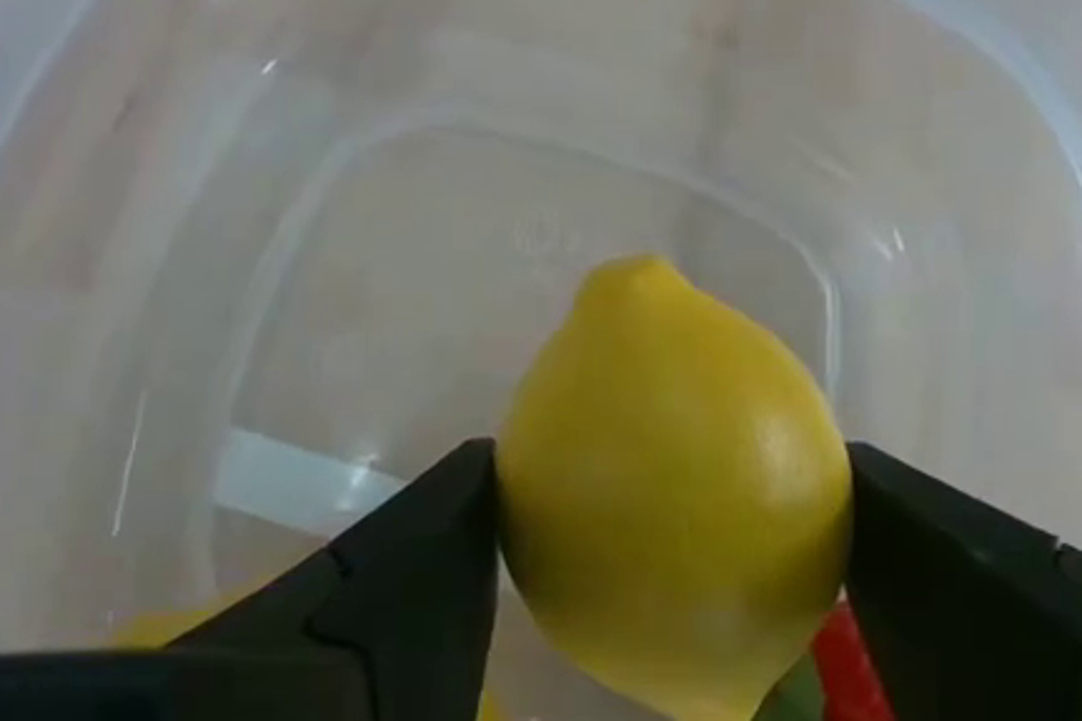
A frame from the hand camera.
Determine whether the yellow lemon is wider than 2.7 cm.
yes

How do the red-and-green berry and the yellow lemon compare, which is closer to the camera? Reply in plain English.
For the red-and-green berry versus the yellow lemon, closer to the camera is the yellow lemon.

